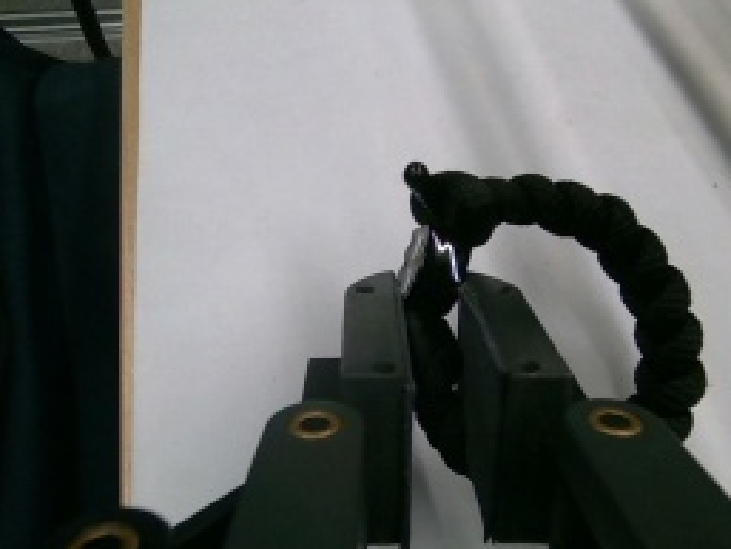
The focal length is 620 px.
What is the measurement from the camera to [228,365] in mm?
125

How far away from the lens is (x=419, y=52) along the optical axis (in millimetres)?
185

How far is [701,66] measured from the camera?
191mm

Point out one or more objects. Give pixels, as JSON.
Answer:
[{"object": "black braided bracelet", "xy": [612, 268]}]

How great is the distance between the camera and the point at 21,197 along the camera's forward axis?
0.233m

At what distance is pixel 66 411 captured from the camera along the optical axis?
195 mm

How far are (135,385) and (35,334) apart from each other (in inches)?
4.05

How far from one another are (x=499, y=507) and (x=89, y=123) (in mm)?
233

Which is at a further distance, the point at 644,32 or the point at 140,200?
the point at 644,32

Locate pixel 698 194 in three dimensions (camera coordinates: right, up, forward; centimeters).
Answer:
(8.8, 2.1, 16.1)

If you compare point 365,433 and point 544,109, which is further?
point 544,109

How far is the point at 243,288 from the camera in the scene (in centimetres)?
13.6

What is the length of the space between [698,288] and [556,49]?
0.089 meters

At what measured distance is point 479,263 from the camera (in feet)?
0.473

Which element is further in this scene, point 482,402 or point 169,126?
point 169,126

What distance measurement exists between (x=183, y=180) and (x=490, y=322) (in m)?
0.094

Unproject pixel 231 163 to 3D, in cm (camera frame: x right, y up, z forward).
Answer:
(-3.3, 2.8, 15.5)

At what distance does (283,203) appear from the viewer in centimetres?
14.9
